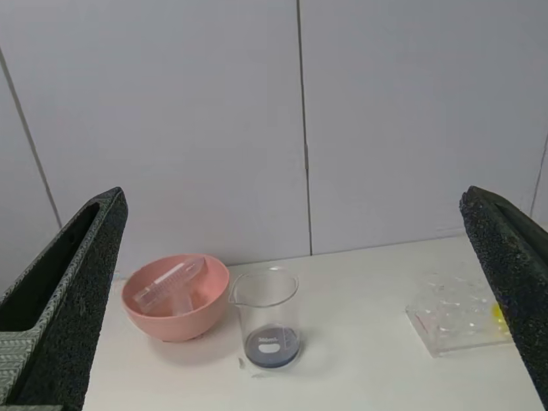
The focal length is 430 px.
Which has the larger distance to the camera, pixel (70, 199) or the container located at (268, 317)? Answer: Pixel (70, 199).
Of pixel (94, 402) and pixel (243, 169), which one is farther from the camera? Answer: Pixel (243, 169).
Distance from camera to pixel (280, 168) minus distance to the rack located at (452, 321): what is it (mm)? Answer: About 95 mm.
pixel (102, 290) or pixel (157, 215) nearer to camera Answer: Pixel (102, 290).
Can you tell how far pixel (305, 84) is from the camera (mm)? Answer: About 614 mm.
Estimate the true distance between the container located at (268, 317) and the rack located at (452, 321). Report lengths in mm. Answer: About 257 mm.
